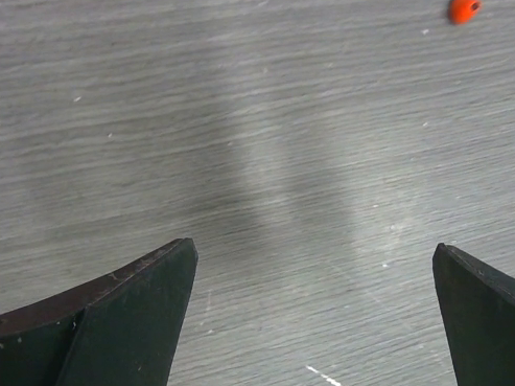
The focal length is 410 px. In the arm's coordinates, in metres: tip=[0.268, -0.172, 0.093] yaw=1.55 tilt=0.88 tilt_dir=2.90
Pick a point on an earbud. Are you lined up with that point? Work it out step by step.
Earbud: pixel (463, 7)
Going straight down, the gripper lands at: (278, 230)
Gap right in the picture ≈ 0.100 m
Gap up in the picture ≈ 0.124 m
Picture right, in the arm's axes = (cos(yaw), sin(yaw)) = (cos(1.55), sin(1.55)) = (0.021, 1.000)
Picture up, in the arm's axes = (-sin(yaw), cos(yaw)) = (-1.000, 0.021)
Move = gap right * picture right + gap up * picture up = 0.100 * (0.021, 1.000) + 0.124 * (-1.000, 0.021) = (-0.122, 0.103) m
Goal = tip + move = (0.268, -0.172) + (-0.122, 0.103) = (0.146, -0.069) m
Distance to move = sqrt((-0.122)^2 + 0.103^2) = 0.160 m
Lined up (within 0.02 m)? 0.160 >= 0.02, so no
